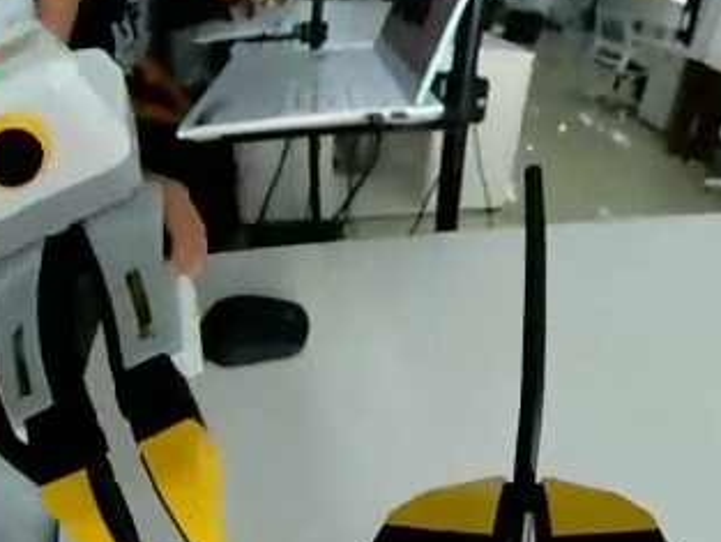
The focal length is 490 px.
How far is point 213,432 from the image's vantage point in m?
0.336

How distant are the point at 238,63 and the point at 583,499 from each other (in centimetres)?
75.8

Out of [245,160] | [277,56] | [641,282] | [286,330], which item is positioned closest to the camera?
[286,330]

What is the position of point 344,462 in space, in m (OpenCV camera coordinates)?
(-0.016, 0.128, 0.317)

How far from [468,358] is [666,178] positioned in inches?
114.83

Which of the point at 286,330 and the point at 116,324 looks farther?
the point at 286,330

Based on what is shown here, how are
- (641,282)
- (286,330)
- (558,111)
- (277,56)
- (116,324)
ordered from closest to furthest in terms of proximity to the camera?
(116,324) → (286,330) → (641,282) → (277,56) → (558,111)

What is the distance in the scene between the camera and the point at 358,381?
1.236 ft

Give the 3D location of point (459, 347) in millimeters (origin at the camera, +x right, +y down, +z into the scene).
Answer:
(82, 65, 407)

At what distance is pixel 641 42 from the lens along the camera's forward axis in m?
3.227

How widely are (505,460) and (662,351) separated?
20.2cm

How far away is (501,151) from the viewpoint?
1.944m

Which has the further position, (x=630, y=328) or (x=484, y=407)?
(x=630, y=328)

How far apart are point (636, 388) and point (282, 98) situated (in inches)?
17.72

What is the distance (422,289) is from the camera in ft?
1.547

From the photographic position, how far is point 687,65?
257.8 centimetres

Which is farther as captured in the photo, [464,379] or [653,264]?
[653,264]

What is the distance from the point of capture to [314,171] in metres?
1.596

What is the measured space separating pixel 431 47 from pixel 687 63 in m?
3.222

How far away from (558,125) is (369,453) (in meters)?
3.493

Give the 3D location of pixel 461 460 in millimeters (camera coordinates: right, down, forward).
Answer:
(64, 130, 314)

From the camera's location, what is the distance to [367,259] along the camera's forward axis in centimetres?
51.4

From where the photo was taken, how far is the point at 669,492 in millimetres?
270
